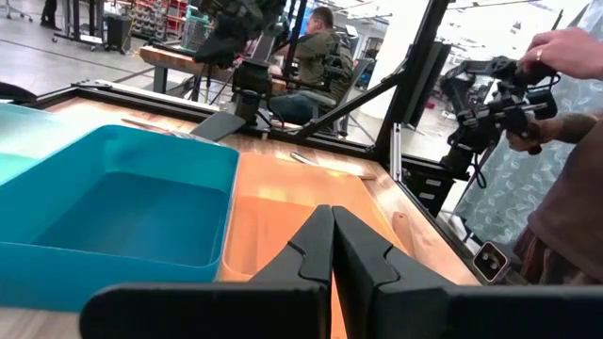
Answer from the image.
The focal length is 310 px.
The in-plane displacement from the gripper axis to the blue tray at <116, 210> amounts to 24.3 cm left and 11.7 cm down.
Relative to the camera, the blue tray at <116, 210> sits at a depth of 37.4 cm.
